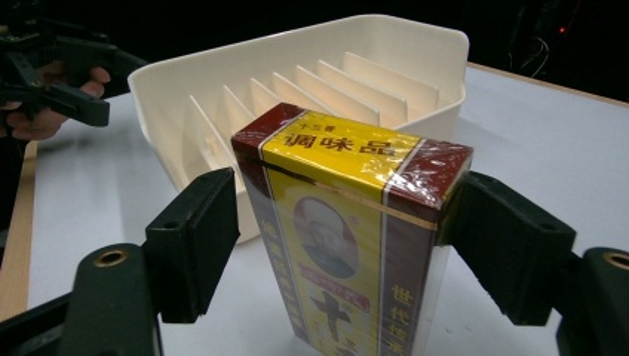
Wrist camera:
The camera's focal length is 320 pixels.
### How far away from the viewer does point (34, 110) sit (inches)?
11.2

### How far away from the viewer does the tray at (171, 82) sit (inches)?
10.3

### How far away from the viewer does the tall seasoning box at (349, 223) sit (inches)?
2.7

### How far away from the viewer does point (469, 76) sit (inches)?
15.9

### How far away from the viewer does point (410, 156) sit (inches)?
2.7

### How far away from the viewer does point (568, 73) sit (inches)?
58.8

